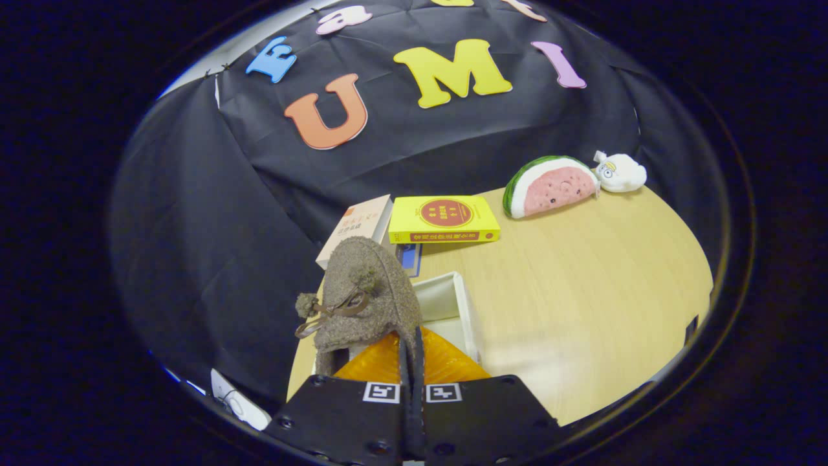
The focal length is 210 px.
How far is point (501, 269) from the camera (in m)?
0.425
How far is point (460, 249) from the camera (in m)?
0.519
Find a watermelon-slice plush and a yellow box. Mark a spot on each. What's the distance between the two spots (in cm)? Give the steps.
Watermelon-slice plush: pixel (553, 182), depth ≈ 43.6 cm
Yellow box: pixel (432, 219), depth ≈ 50.8 cm
Offset across the image ≈ 32.9 cm
Depth offset = 50.8 - 43.6 = 7.2 cm
Distance = √(offset across the image² + depth offset²) = √(32.9² + 7.2²) = 33.7 cm
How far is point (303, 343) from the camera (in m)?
0.424
